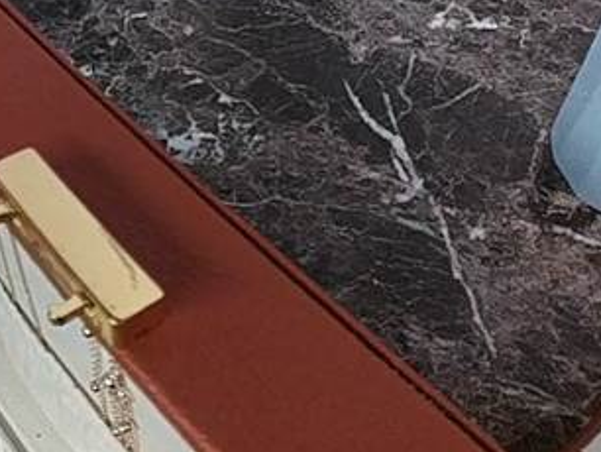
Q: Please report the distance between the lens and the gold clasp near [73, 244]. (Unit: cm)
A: 8.3 centimetres
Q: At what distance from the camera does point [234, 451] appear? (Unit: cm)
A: 7.6 centimetres
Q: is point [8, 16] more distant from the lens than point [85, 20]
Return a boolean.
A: False
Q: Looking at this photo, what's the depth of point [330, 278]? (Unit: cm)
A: 32.2 centimetres
